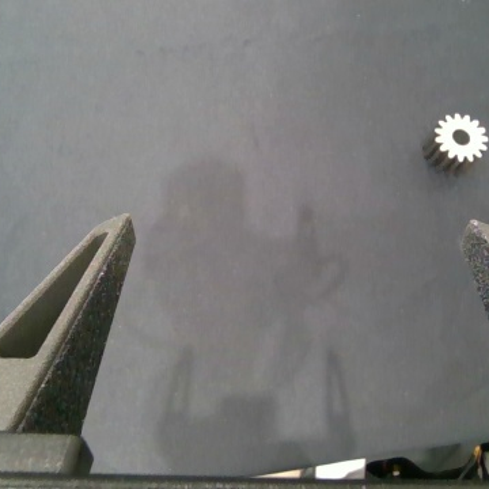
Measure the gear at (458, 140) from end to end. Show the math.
Actual size ≈ 4.6 cm
Edge pixels: (441, 169), (473, 119)
Size in the image = √((473 − 441)² + (169 − 119)²) = 59 px
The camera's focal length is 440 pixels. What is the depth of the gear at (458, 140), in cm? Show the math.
Distance from the camera = focal length × actual size ÷ size in the image = 440 × 4.6 ÷ 59 = 34.3 cm
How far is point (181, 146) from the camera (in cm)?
36.3
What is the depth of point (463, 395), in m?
0.32
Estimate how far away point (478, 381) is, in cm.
32.2
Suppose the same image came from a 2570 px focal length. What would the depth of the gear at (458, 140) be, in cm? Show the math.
Distance from the camera = focal length × actual size ÷ size in the image = 2570 × 4.6 ÷ 59 = 200.4 cm
